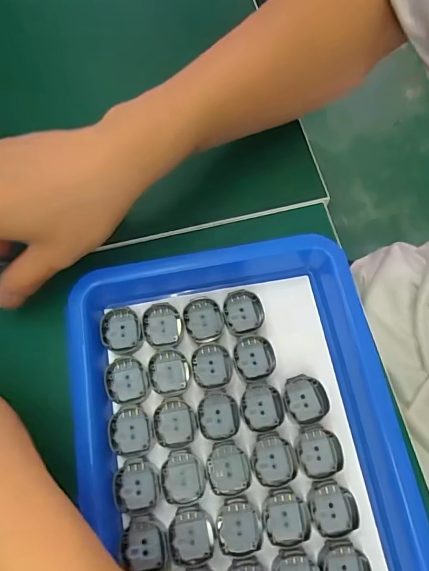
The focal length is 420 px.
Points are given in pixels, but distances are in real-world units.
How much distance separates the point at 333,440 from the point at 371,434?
0.114 feet

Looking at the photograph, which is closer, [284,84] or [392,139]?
[284,84]

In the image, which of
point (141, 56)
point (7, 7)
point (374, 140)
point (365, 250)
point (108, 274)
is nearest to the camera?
point (108, 274)

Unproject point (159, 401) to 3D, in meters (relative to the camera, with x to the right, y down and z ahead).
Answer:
(-0.032, 0.069, 0.249)

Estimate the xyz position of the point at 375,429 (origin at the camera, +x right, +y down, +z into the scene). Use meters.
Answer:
(0.100, 0.089, 0.260)

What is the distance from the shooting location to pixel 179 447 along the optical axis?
241mm

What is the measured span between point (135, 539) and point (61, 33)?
0.503m

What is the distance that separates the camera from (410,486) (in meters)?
0.245

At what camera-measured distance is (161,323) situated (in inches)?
10.48

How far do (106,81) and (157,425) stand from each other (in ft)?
1.543

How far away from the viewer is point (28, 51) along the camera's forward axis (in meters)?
0.484

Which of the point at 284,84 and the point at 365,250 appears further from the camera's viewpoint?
the point at 365,250

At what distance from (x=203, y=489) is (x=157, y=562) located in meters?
0.042

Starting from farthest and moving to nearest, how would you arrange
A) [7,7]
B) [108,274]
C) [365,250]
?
[365,250]
[7,7]
[108,274]

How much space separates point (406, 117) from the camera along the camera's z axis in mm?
1196

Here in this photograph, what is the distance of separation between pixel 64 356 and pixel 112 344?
0.048 metres

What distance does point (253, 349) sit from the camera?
259 millimetres

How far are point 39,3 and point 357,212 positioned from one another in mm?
988

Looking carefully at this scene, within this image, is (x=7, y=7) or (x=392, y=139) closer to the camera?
(x=7, y=7)

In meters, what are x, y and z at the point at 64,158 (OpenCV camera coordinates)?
(-0.078, -0.067, 0.219)

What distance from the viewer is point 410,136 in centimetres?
122.9

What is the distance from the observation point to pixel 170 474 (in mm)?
237

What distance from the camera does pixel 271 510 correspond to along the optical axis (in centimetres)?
23.0
